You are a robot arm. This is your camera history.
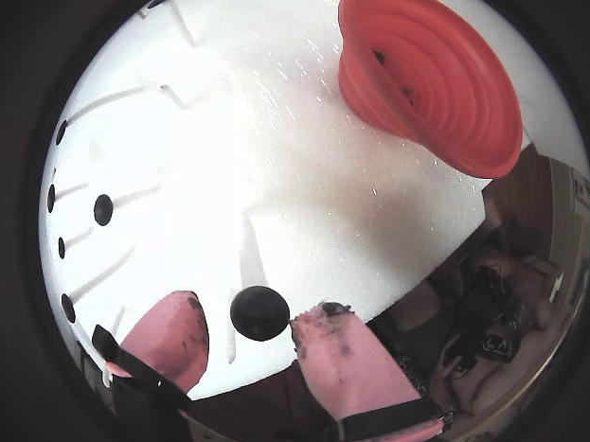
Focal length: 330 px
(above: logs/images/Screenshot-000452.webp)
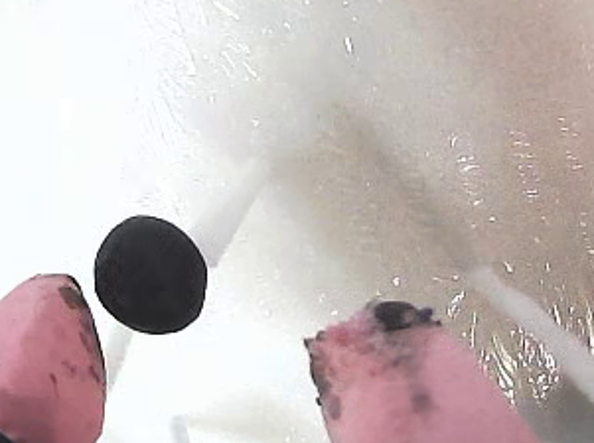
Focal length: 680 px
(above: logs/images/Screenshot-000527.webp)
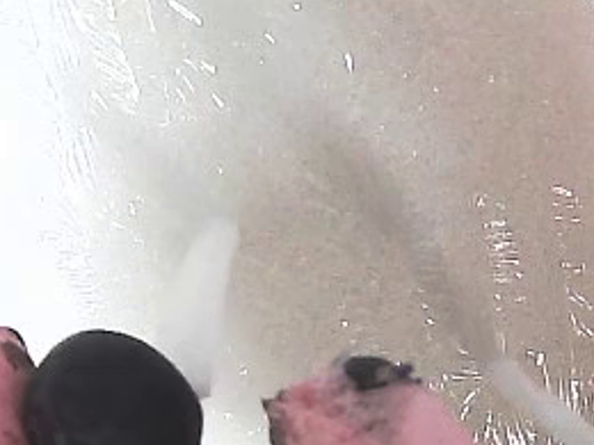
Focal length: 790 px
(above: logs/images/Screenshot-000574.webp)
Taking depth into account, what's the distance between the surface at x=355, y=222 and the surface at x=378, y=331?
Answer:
23 mm
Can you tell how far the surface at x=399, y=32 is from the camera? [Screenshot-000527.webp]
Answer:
167 mm
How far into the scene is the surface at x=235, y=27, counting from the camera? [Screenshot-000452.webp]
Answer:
166 mm
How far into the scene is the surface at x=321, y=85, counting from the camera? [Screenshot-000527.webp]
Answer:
167 mm
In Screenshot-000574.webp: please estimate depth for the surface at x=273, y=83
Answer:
162 mm
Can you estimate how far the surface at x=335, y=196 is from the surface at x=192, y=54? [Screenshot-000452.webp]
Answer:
98 mm
